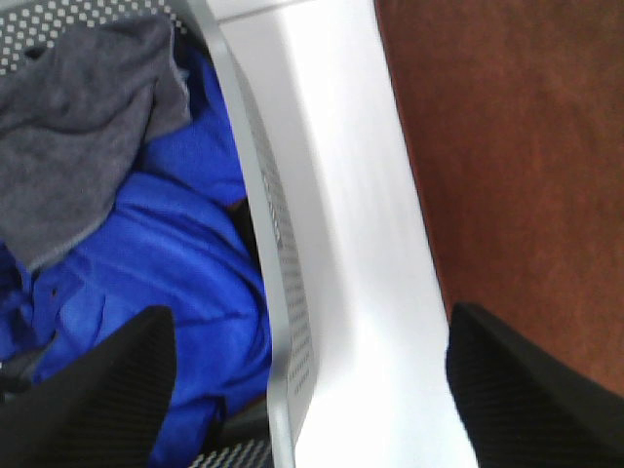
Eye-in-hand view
> How far is the towel at 175,263 from where the picture was taken?
1) 32.9 centimetres
2) 57.6 centimetres
3) 176.6 centimetres
4) 100.9 centimetres
1
> Now find how far the towel at 175,263 is from pixel 187,417.
1) 10.3 centimetres
2) 23.0 centimetres
3) 15.4 centimetres
1
> What's the distance from my viewpoint to the dark grey cloth at 73,136?
1) 4.2 centimetres
2) 37.0 centimetres
3) 8.7 centimetres
4) 18.0 centimetres
2
> Please identify which of pixel 457,123 and pixel 38,199 is nearest the camera.
1) pixel 457,123
2) pixel 38,199
2
> What depth does the camera see pixel 343,35 at?
1) 89.4 centimetres
2) 21.4 centimetres
3) 43.7 centimetres
4) 10.5 centimetres
3
> Distance of pixel 457,123 relative to the dark grey cloth at 73,136?
1) 18.6 centimetres
2) 31.0 centimetres
2
